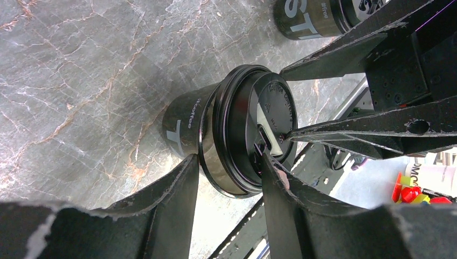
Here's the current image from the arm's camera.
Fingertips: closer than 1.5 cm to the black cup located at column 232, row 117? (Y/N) N
